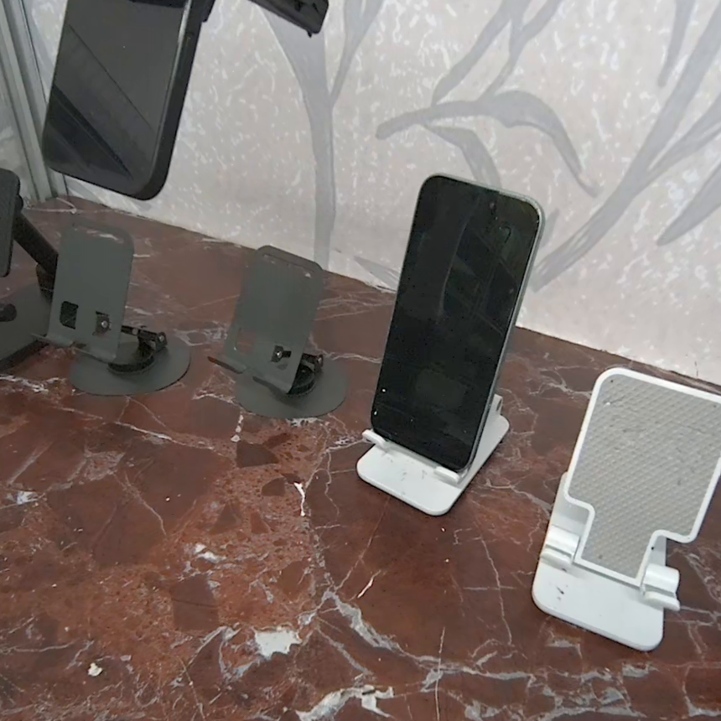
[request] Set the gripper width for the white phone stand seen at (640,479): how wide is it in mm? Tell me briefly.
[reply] Around 69 millimetres across.
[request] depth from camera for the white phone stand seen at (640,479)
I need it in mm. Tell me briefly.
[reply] Looks like 279 millimetres.
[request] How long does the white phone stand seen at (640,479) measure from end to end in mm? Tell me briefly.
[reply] Looks like 122 millimetres.
